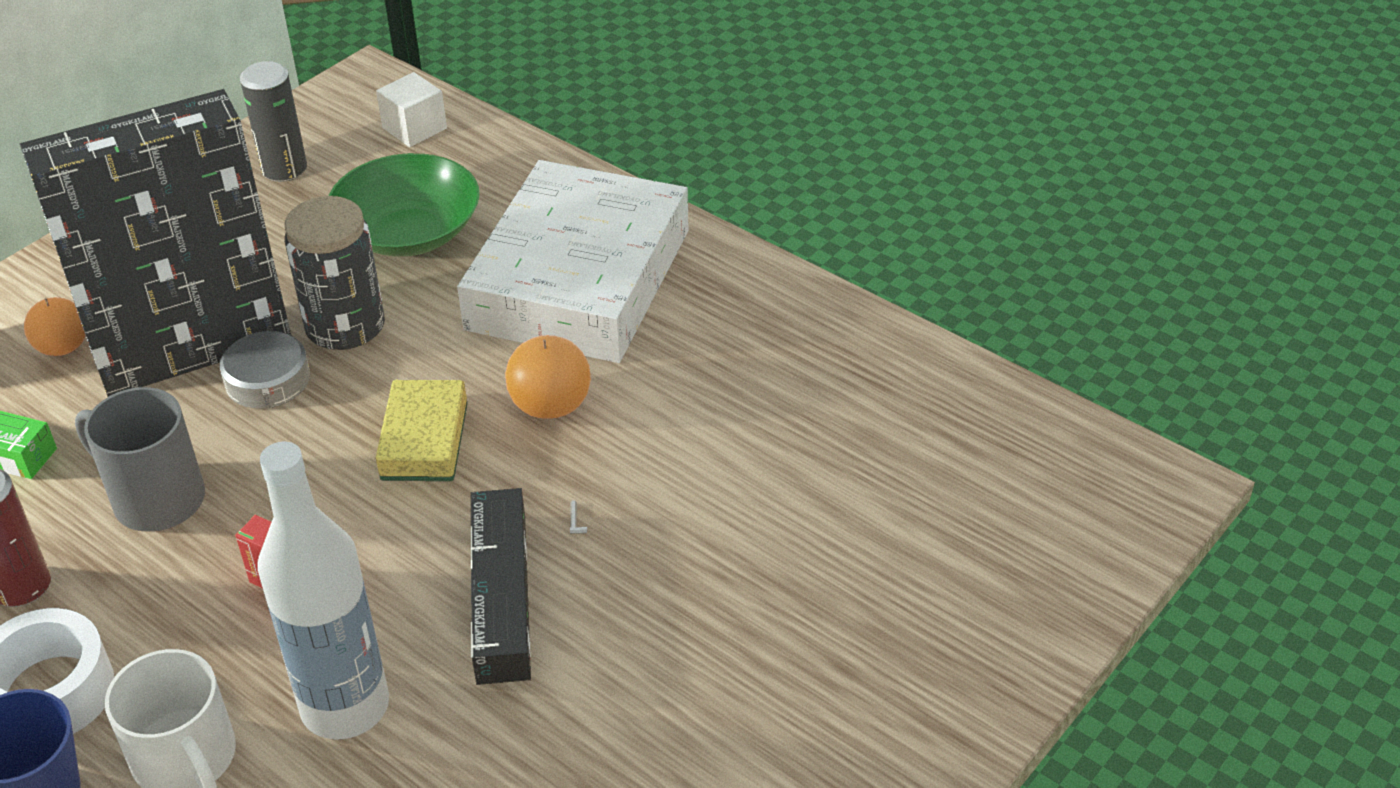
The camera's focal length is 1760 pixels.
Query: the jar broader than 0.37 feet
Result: no
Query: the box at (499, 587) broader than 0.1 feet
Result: yes
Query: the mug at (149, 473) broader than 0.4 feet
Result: no
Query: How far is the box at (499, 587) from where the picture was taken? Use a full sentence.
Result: The camera is separated from the box at (499, 587) by 5 feet.
